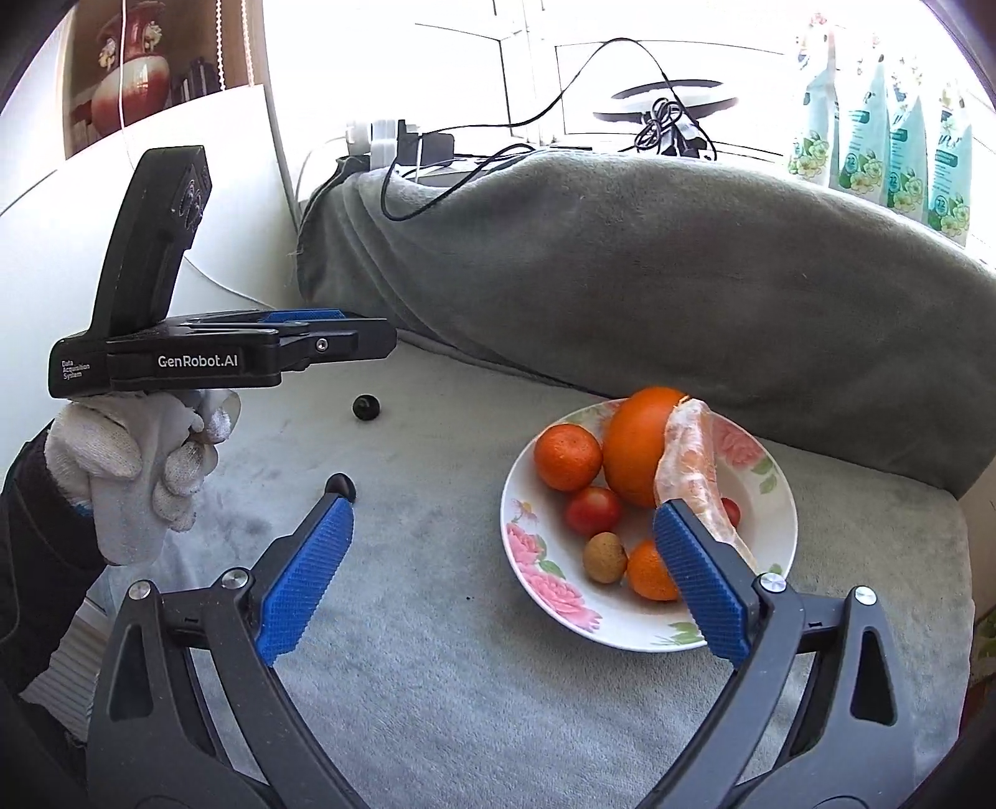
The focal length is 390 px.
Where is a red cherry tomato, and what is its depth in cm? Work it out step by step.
Position in the image: (592, 512)
Edge pixels: (579, 533), (607, 488)
Apparent size = √((607 − 579)² + (533 − 488)²) = 53 px
Actual size ≈ 3.0 cm
Distance = focal length × actual size ÷ apparent size = 390 × 3.0 ÷ 53 = 22.1 cm
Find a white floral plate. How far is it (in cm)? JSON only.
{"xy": [541, 546], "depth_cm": 19.9}
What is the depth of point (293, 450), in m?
0.314
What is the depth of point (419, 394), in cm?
35.9
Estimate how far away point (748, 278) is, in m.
0.202
